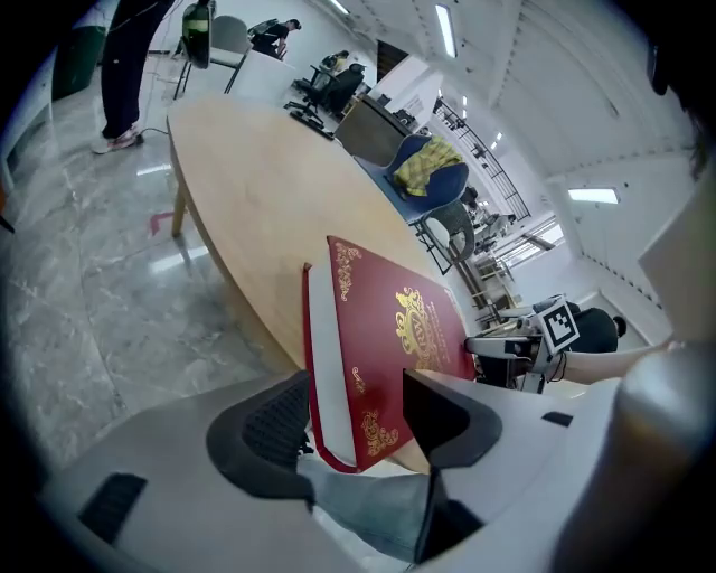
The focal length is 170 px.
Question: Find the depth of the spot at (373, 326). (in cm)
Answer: Looks like 11.2 centimeters.

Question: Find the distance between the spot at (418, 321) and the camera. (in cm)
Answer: That's 14.3 centimeters.

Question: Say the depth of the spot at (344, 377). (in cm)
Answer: About 8.9 centimeters from the camera.

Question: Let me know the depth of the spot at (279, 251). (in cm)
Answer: 15.7 centimeters, roughly.

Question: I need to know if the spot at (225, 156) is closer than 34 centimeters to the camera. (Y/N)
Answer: Y

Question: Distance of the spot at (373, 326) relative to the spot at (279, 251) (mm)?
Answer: Somewhere around 118 millimeters.

